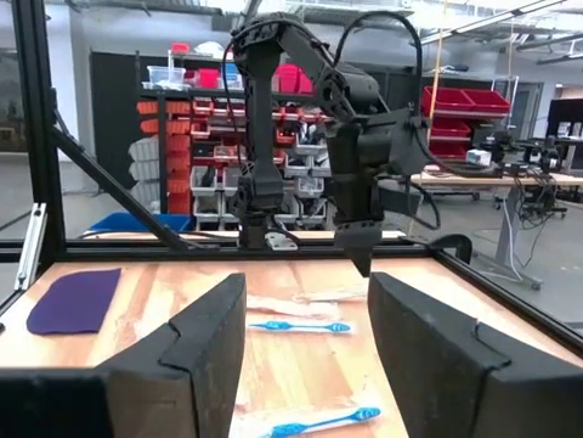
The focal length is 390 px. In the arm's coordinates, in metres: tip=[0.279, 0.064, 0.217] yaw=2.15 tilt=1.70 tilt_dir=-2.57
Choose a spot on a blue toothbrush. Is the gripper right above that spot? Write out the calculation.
Blue toothbrush: pixel (278, 326)
Going straight down, the gripper lands: below the image
Offset right in the image ≈ 0.006 m
Offset up in the image ≈ 0.370 m
Image right, in the arm's axes = (cos(yaw), sin(yaw)) = (cos(2.15), sin(2.15)) = (-0.547, 0.837)
Image up, in the arm's axes = (-sin(yaw), cos(yaw)) = (-0.837, -0.547)
Move = offset right * image right + offset up * image up = 0.006 * (-0.547, 0.837) + 0.370 * (-0.837, -0.547) = (-0.313, -0.197) m
New position = tip + move = (0.279, 0.064) + (-0.313, -0.197) = (-0.034, -0.133) m
Distance to move = sqrt((-0.313)^2 + (-0.197)^2) = 0.370 m
Lined up (within 0.02 m)? 0.370 >= 0.02, so no
